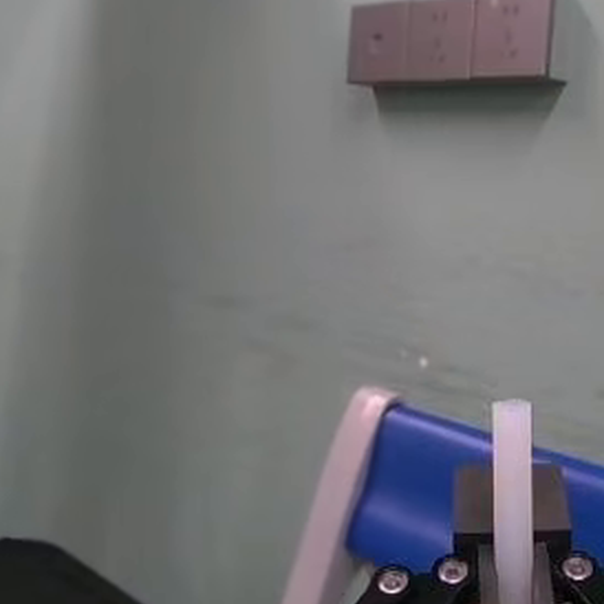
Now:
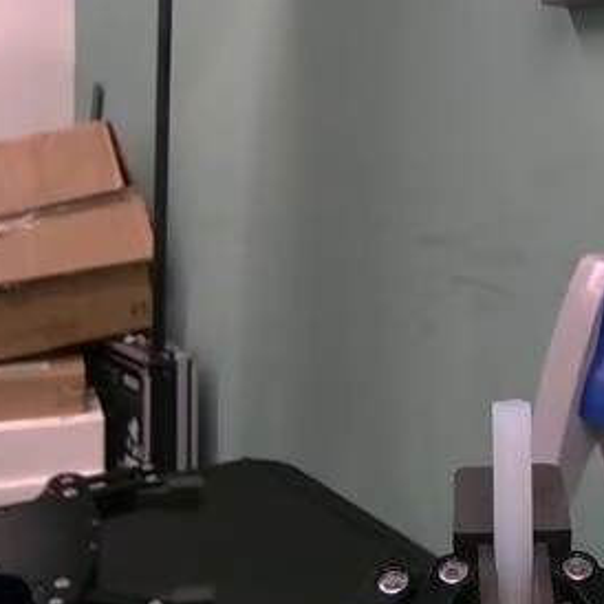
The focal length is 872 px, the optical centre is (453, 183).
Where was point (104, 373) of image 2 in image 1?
out of view
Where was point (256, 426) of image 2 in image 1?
[18, 491]
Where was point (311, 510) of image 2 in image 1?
[73, 599]
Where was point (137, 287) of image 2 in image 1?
out of view
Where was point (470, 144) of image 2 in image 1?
[268, 208]
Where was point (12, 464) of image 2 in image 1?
out of view
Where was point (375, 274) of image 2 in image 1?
[162, 330]
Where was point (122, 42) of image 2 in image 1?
out of view
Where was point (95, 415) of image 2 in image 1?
out of view
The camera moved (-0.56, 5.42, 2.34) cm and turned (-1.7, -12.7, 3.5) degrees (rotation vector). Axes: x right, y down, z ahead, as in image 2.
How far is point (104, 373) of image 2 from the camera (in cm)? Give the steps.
Same point in image 1: out of view, so can't triangulate
Depth ≈ 181.1 cm
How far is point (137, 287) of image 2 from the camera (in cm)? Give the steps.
Same point in image 1: out of view, so can't triangulate
Depth ≈ 182.3 cm
